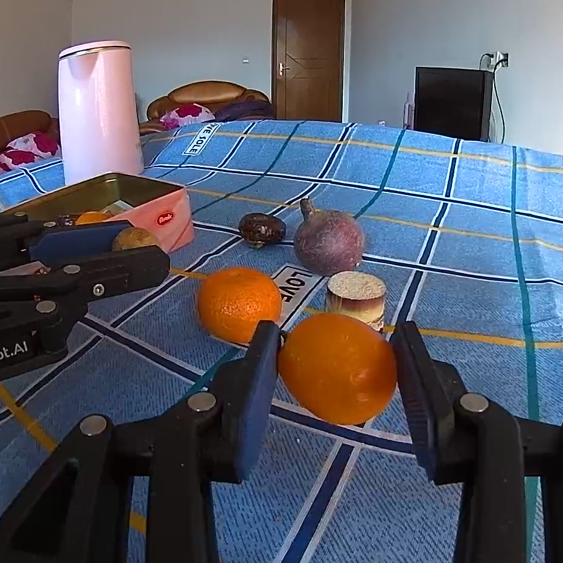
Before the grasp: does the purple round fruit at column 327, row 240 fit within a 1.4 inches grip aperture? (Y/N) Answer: N.
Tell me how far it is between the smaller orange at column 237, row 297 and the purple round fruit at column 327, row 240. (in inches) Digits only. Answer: 3.1
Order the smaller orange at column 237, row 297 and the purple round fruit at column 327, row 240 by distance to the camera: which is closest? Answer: smaller orange
